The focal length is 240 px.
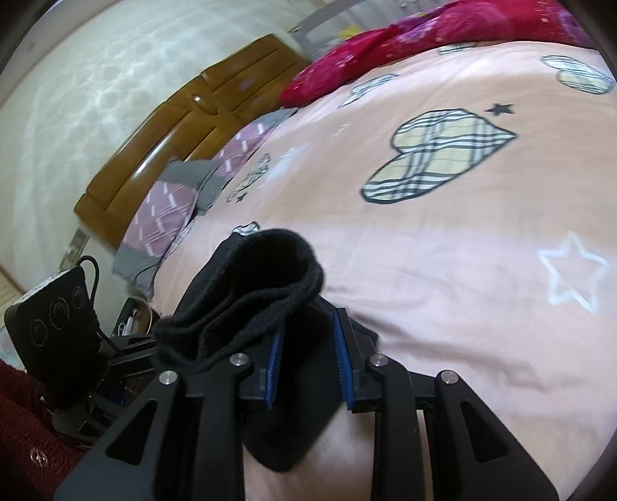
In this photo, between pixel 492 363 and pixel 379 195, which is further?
pixel 379 195

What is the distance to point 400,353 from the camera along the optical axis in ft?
0.45

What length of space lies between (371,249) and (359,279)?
0.109 ft

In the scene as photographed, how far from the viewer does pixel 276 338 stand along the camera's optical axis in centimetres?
9.5

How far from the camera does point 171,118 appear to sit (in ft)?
3.33

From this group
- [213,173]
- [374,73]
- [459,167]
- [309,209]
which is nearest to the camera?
[459,167]

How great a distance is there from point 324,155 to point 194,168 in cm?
74.4

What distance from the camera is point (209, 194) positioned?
0.87m

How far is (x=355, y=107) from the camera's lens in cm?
50.7

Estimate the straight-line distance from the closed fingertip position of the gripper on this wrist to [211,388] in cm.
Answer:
7.4

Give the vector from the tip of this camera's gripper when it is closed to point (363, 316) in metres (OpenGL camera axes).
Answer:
(0.044, -0.011, -0.045)

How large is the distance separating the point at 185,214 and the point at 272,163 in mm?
480

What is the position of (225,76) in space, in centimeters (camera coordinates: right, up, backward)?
(-51.2, 116.0, -114.8)

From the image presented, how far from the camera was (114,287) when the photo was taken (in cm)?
91.6

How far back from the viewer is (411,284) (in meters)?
0.16

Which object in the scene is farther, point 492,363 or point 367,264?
point 367,264

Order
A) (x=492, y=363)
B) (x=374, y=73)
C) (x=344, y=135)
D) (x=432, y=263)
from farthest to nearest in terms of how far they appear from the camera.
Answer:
(x=374, y=73), (x=344, y=135), (x=432, y=263), (x=492, y=363)

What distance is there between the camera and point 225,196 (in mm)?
787

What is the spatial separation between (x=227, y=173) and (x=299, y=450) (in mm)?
948

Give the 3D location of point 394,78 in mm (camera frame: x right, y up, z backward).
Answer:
(241, 476, -474)

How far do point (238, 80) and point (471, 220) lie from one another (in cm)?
162.3

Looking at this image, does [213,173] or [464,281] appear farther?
[213,173]

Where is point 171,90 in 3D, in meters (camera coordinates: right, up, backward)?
(-0.818, 1.009, -1.019)

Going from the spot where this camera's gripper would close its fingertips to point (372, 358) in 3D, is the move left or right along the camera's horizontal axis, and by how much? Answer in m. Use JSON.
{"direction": "right", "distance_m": 0.023}

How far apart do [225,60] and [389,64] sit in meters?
1.19

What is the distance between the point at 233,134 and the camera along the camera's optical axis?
1215 millimetres

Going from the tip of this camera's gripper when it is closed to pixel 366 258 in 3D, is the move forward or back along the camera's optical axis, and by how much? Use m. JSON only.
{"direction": "forward", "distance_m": 0.085}
